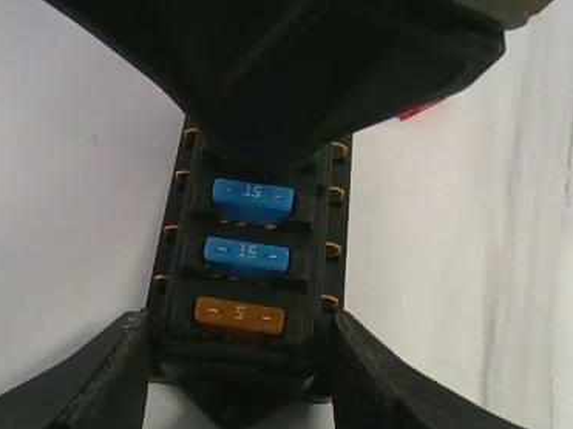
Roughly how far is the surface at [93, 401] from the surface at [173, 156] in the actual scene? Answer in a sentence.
I'd say 11.3 centimetres.
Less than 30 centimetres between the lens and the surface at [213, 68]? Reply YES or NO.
YES.
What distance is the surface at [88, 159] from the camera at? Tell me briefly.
About 18.6 centimetres from the camera.
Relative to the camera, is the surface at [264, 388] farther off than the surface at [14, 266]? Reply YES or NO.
NO.
